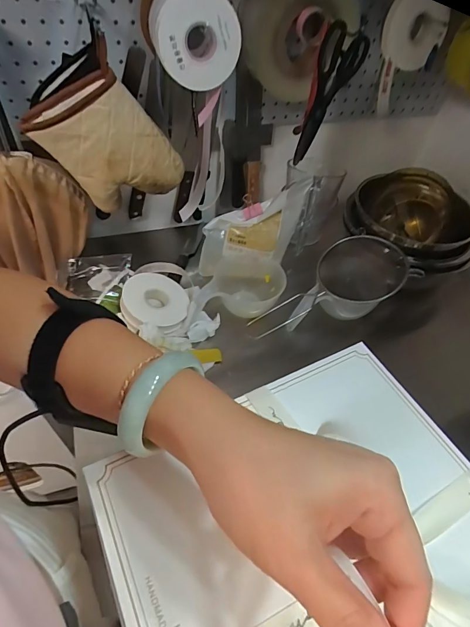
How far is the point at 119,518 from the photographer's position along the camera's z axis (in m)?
0.25

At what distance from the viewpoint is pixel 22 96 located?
0.66 metres

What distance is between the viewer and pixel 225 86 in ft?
2.16

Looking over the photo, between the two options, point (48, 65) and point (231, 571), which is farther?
point (48, 65)

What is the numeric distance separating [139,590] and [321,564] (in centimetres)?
14.1

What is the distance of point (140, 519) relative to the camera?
25.0 cm

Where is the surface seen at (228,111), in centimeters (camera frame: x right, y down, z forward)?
(-1.3, -38.5, 71.5)

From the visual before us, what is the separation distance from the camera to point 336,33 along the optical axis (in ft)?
1.70

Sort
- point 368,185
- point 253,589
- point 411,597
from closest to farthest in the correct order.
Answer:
point 411,597 < point 253,589 < point 368,185

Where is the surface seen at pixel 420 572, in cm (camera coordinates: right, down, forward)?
(7.2, 10.1, 14.5)

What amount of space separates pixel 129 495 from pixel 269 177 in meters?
0.81

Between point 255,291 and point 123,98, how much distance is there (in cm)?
38.2

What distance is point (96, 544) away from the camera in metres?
0.55

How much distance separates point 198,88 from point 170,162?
12.1 cm

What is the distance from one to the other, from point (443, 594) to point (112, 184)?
2.026 feet

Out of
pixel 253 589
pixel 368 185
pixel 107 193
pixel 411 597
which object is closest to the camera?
pixel 411 597

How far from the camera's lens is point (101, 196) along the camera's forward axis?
0.61m

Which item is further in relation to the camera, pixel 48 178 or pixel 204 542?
pixel 48 178

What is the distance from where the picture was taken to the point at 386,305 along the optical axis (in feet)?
2.79

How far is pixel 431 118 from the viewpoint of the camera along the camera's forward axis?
84.3cm

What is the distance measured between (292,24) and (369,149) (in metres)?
0.36

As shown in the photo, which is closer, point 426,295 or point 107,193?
point 107,193

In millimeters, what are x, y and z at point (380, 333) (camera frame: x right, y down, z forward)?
(336, 45, 866)
